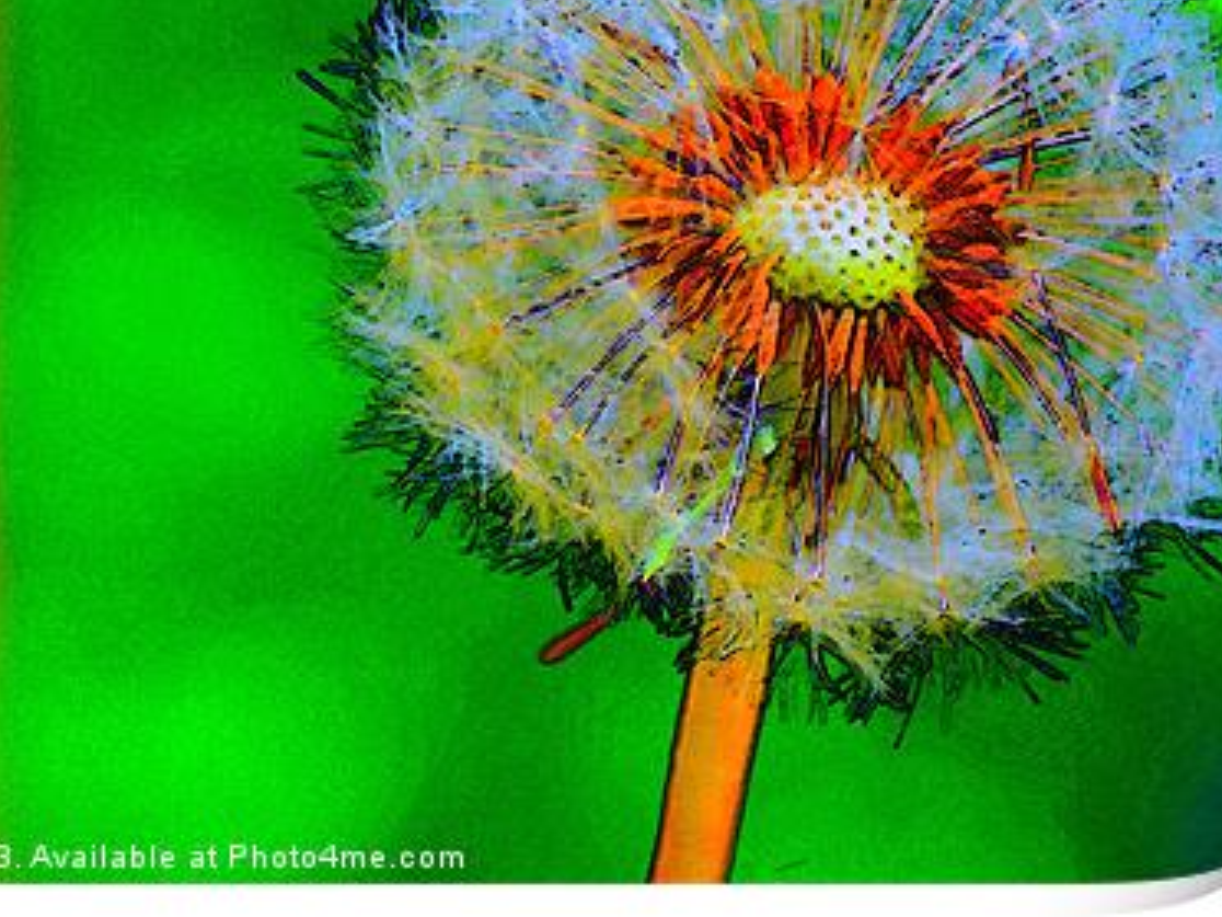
[request] the dandelion stem at column 711, row 757 further than 0.2 m from cam
Answer yes or no.
[reply] No.
[request] I need to know: is point column 993, row 580 over 0.2 m from the camera? Answer yes or no.
[reply] No.
[request] the camera and point column 891, row 645 less than 0.2 m apart? Answer yes or no.
[reply] Yes.
